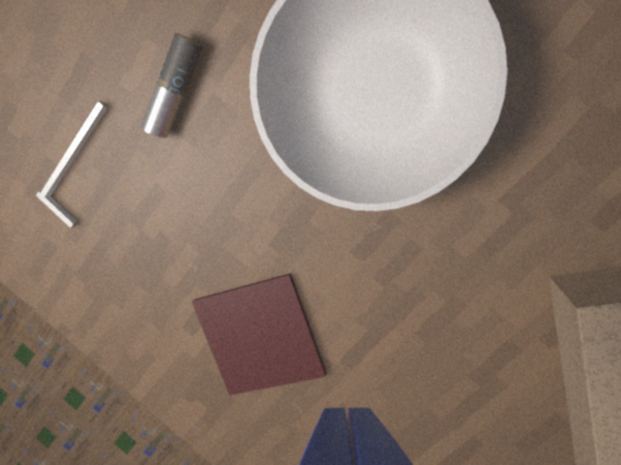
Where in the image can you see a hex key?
[67,163]

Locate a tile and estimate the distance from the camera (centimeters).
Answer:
(260, 335), 25.3 centimeters

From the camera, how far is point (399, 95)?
0.680 feet

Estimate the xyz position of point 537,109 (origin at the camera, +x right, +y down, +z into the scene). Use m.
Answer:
(0.101, -0.054, 0.200)

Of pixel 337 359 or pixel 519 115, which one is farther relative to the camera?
pixel 337 359

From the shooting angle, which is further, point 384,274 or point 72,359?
point 72,359

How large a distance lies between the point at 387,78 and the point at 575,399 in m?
0.171

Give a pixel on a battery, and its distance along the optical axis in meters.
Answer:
(171, 85), 0.220 meters

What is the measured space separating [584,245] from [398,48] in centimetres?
12.5

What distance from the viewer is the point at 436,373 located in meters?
0.240

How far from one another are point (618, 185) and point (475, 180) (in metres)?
0.060

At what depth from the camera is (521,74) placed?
198 millimetres

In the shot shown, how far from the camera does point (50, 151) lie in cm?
26.0

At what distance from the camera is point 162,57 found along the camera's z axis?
23.2cm

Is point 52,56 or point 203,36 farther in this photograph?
point 52,56

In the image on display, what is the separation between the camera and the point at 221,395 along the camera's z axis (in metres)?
0.274

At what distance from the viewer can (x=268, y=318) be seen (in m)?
0.249

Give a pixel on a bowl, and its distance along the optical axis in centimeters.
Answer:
[376, 95], 20.9 centimeters

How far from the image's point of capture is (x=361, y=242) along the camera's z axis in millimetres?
232

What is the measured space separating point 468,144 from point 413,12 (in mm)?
62

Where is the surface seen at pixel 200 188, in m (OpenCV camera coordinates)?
(-0.060, -0.024, 0.244)
